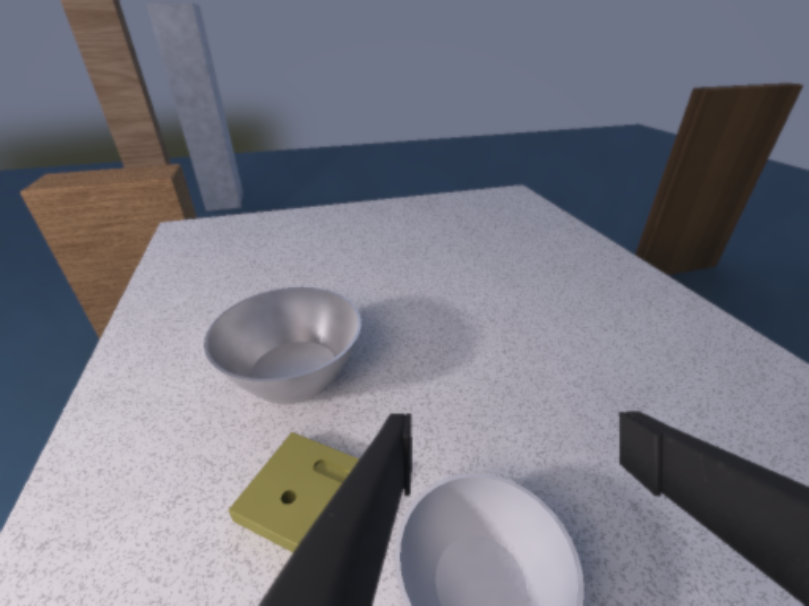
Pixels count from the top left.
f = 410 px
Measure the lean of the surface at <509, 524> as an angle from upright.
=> 42°
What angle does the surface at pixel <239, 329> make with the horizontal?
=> 65°
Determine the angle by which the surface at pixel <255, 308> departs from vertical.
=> 21°
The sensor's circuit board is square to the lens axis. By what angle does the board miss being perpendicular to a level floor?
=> 34°
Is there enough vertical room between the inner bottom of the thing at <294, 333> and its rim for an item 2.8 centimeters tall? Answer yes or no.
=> Yes
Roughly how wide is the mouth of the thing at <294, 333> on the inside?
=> 13.5 centimeters
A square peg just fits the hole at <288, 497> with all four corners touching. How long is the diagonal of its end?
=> 1.1 centimeters
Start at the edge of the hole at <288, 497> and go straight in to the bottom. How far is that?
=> 1.5 centimeters
